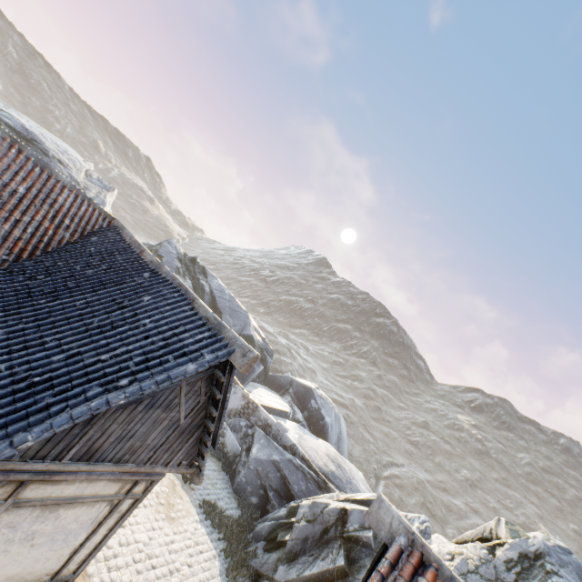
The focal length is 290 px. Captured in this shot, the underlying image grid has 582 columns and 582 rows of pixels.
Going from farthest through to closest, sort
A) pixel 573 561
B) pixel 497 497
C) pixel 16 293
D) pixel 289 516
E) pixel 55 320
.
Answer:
pixel 497 497 → pixel 289 516 → pixel 573 561 → pixel 16 293 → pixel 55 320

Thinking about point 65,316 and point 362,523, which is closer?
point 65,316

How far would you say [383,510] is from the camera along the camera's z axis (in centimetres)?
383

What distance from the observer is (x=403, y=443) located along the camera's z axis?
52.5 metres

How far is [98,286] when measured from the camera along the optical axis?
248 inches

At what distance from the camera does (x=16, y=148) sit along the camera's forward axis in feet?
24.0

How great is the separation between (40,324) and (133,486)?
3.44 metres

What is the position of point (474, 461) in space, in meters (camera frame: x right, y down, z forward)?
(38.19, 35.54, 60.66)

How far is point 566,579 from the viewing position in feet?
25.2

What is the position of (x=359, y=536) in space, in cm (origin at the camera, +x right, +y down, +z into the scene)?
(231, 828, 980)

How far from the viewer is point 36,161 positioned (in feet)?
25.2

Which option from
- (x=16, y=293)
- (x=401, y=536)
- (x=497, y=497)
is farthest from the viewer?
(x=497, y=497)

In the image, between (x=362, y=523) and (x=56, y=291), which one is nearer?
(x=56, y=291)

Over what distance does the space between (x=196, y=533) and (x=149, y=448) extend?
22.0 ft

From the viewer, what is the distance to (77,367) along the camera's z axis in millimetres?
4340

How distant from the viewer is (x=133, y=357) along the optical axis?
466 centimetres

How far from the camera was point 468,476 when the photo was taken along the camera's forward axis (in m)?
52.3

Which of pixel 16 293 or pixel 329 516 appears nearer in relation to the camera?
pixel 16 293

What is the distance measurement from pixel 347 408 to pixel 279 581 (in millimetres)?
41242

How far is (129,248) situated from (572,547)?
82.2 metres

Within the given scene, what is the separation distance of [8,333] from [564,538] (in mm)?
83245

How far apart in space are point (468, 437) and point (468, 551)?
75.3 metres

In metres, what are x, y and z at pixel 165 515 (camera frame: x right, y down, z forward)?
(-4.04, 7.25, 9.41)
